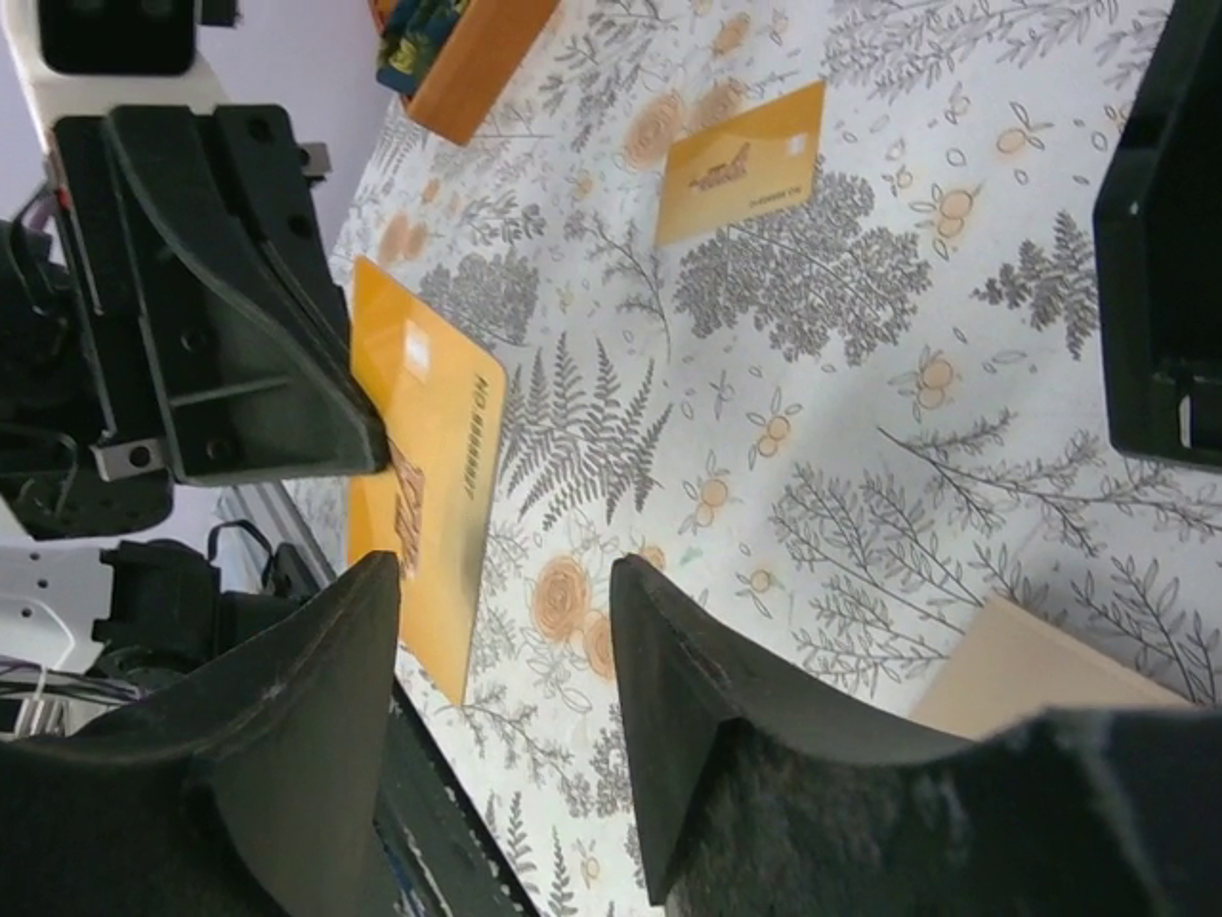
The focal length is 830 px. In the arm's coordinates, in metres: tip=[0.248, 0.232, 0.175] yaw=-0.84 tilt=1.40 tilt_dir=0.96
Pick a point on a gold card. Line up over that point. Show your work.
Gold card: pixel (739, 172)
Where the gripper would land: (938, 660)
Gap right in the picture: about -0.047 m
Gap up in the picture: about 0.221 m
Picture right, in the arm's axes = (cos(yaw), sin(yaw)) = (cos(-0.84), sin(-0.84)) = (0.667, -0.745)
Picture up, in the arm's axes = (-sin(yaw), cos(yaw)) = (0.745, 0.667)
Move = gap right * picture right + gap up * picture up = -0.047 * (0.667, -0.745) + 0.221 * (0.745, 0.667) = (0.133, 0.182) m
Goal = tip + move = (0.248, 0.232) + (0.133, 0.182) = (0.381, 0.414) m
Length of the move = sqrt(0.133^2 + 0.182^2) = 0.225 m
Lined up already (within 0.02 m)? 0.225 >= 0.02, so no
